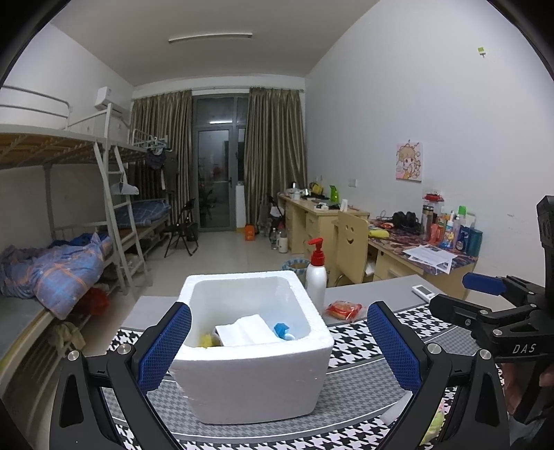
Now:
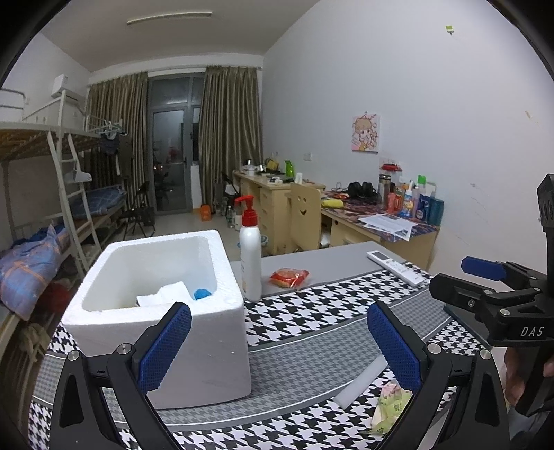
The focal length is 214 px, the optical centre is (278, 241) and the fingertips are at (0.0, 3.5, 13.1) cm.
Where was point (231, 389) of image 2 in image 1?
[299, 408]
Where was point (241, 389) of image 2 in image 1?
[307, 408]
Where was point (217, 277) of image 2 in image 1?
[308, 319]
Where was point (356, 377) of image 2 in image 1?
[399, 399]
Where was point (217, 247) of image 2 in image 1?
[300, 289]
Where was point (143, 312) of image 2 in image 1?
[243, 351]
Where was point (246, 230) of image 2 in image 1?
[315, 269]
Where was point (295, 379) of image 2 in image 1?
[350, 400]
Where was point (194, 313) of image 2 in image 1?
[296, 352]
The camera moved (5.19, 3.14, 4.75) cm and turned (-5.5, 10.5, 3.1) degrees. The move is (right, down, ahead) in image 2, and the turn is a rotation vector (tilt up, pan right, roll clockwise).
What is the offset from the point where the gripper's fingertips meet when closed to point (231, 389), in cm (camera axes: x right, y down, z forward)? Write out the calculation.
Match in image 1: (299, 408)
Lens distortion: too large to triangulate
Depth by eye ≈ 19.6 cm
Right of the camera ≈ -5.4 cm
Down from the camera ≈ 16.9 cm
From the fingertips = (right, down, depth) − fingertips = (-5.4, 16.9, 19.6) − (0.0, 3.5, 13.1) = (-5.4, 13.4, 6.5) cm
If I closed now, would that point be between the fingertips? no
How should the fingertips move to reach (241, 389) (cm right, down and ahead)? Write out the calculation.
Match in image 1: (307, 408)
Lens distortion: too large to triangulate
Depth by eye ≈ 20.4 cm
Right of the camera ≈ -4.3 cm
Down from the camera ≈ 17.4 cm
From the fingertips = (right, down, depth) − fingertips = (-4.3, 17.4, 20.4) − (0.0, 3.5, 13.1) = (-4.3, 13.9, 7.3) cm
If I closed now, would that point be between the fingertips? no
